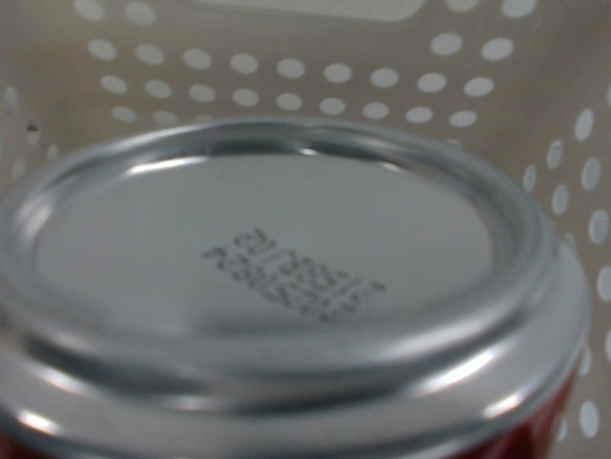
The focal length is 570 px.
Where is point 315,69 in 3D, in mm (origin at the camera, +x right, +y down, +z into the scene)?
(3, -53, 191)

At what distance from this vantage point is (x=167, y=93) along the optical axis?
20.7cm

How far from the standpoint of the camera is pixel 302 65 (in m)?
0.190

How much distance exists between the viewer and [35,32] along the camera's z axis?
0.186 meters

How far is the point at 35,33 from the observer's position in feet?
0.612

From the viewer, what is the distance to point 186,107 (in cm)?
21.2

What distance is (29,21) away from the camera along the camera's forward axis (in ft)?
0.601

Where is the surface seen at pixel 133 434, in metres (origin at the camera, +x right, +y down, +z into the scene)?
(-0.058, 0.069, 0.193)

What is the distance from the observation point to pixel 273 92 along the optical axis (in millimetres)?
201

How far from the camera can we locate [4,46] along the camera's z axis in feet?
0.602

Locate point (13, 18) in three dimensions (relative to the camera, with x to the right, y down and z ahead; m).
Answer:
(-0.092, -0.066, 0.181)

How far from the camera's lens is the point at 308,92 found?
0.199m
